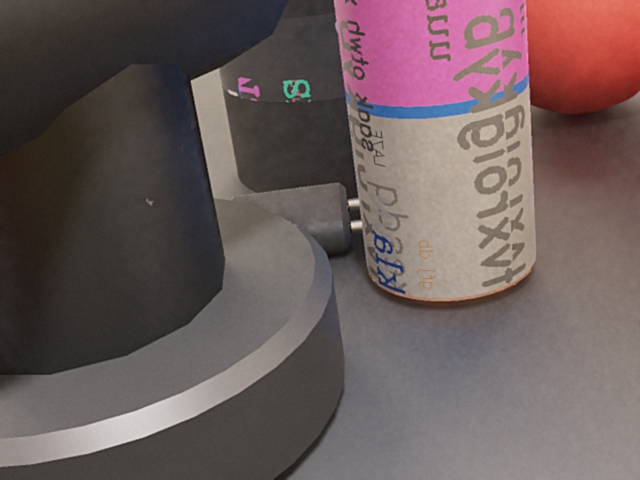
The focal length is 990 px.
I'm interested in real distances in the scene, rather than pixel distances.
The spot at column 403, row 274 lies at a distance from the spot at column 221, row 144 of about 7.2in.
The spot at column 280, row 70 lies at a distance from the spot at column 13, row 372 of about 6.8in.
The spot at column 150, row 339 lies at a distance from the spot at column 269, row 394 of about 1.2in.
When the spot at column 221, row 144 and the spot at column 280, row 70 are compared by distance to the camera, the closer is the spot at column 280, row 70.
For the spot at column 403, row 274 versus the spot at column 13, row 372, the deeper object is the spot at column 403, row 274.
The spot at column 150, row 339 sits 9.1in from the camera.
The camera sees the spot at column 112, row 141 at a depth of 8.3in.
